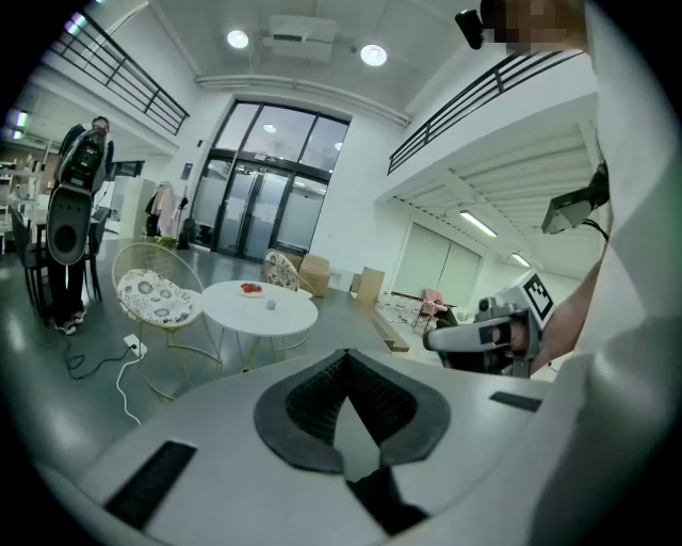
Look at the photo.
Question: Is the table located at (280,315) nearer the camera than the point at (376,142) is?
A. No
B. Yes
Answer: B

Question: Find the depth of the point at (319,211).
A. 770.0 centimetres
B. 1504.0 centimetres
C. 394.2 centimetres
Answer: C

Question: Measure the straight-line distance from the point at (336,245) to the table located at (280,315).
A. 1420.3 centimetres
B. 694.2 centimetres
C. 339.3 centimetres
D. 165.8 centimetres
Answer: C

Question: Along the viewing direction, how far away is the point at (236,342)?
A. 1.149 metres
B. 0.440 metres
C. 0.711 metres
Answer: A

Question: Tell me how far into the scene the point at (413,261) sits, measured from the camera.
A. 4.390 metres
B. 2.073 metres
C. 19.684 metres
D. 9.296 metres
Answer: A

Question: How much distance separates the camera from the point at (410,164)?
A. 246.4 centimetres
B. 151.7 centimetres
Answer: A

